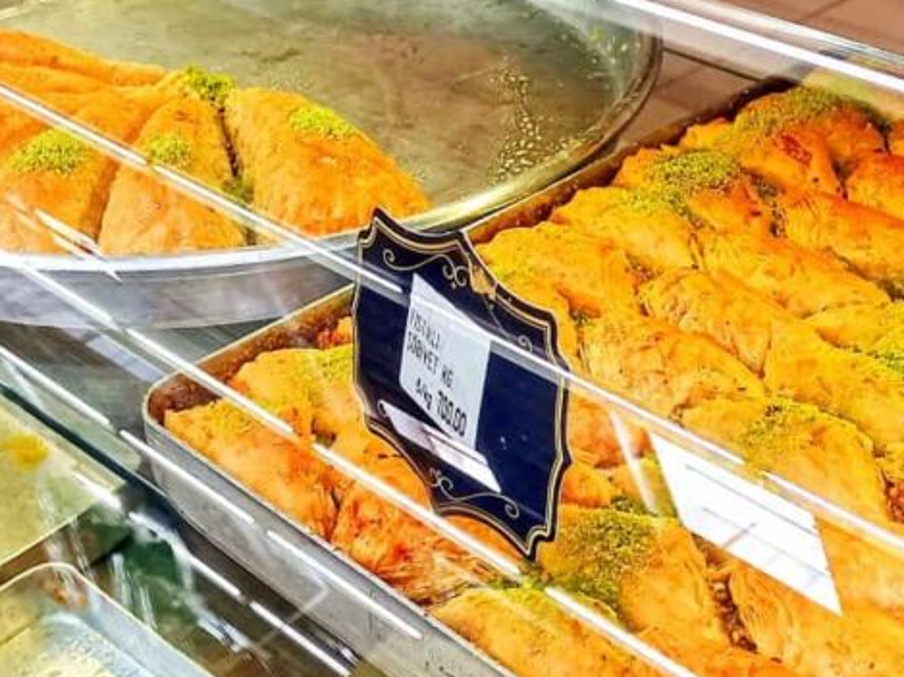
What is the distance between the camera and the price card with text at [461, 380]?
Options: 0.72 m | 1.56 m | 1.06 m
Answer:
1.06 m
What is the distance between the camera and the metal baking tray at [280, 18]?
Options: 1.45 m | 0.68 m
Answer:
1.45 m
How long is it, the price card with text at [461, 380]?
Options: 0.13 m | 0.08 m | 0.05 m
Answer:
0.13 m
